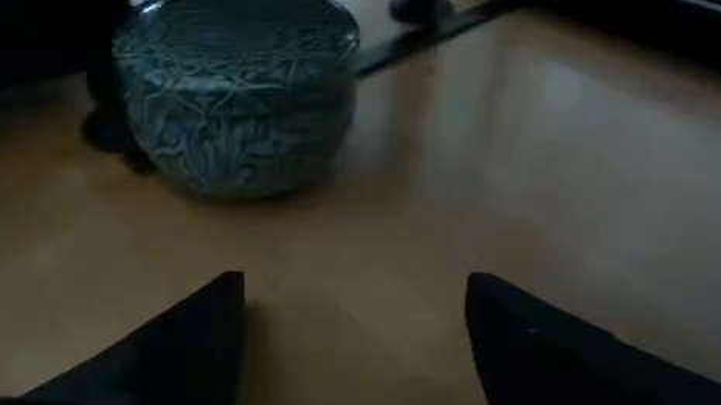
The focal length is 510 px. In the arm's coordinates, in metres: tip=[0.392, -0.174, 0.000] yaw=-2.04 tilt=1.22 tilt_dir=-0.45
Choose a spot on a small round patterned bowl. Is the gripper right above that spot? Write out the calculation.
Small round patterned bowl: at (236, 86)
Going straight down, the gripper lands at: (362, 319)
Offset right in the picture: about -0.027 m
Offset up in the picture: about 0.031 m
Picture right, in the arm's axes = (cos(yaw), sin(yaw)) = (cos(-2.04), sin(-2.04)) = (-0.452, -0.892)
Picture up, in the arm's axes = (-sin(yaw), cos(yaw)) = (0.892, -0.452)
Move = offset right * picture right + offset up * picture up = -0.027 * (-0.452, -0.892) + 0.031 * (0.892, -0.452) = (0.040, 0.010) m
Target = tip + move = (0.392, -0.174) + (0.040, 0.010) = (0.432, -0.164) m
Length of the move = sqrt(0.040^2 + 0.010^2) = 0.041 m
Lined up (within 0.02 m)? 0.041 >= 0.02, so no
